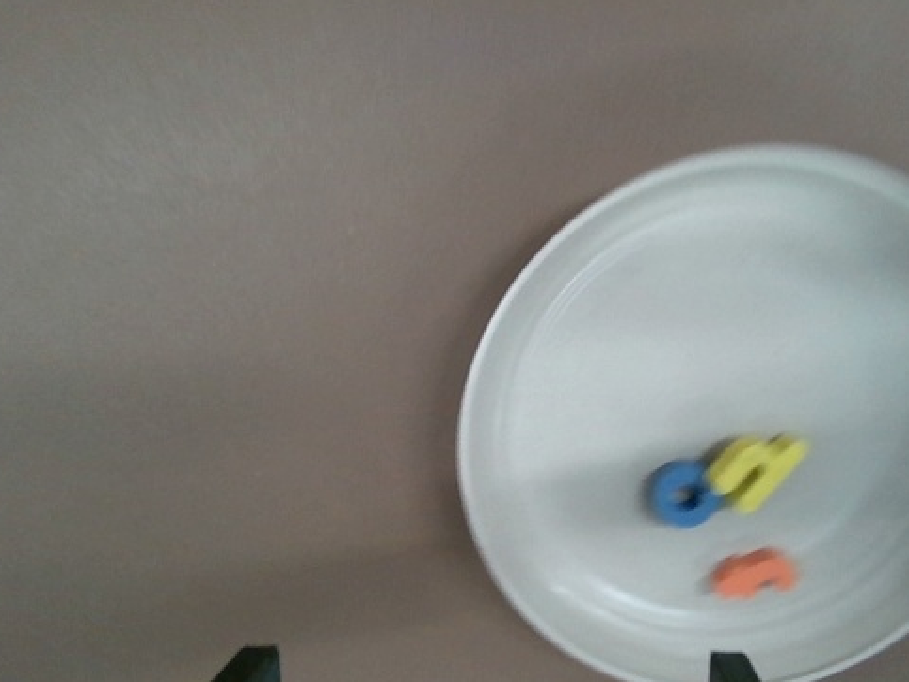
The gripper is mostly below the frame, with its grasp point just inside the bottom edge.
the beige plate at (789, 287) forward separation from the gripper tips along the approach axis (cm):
10.5
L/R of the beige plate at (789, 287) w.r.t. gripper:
right
